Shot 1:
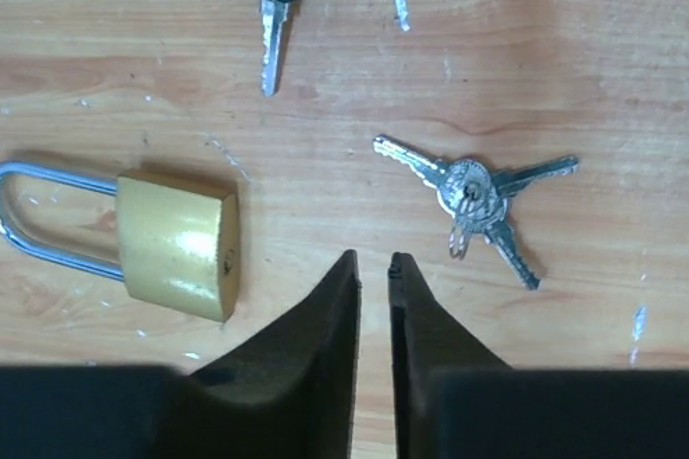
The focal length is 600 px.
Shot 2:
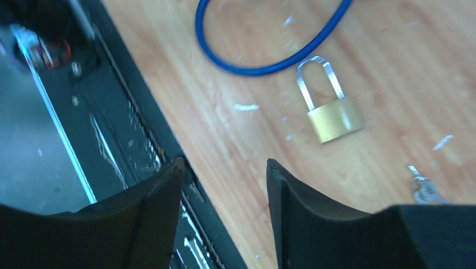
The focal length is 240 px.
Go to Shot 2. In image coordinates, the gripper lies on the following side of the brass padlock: left.
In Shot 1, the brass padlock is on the left.
